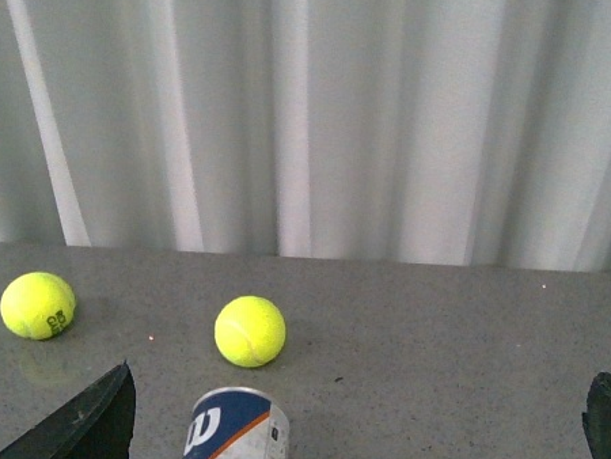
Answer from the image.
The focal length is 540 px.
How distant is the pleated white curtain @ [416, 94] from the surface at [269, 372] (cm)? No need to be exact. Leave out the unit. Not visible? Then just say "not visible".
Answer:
35
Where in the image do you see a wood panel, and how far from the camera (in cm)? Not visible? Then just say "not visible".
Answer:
not visible
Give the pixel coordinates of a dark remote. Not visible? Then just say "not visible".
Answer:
not visible
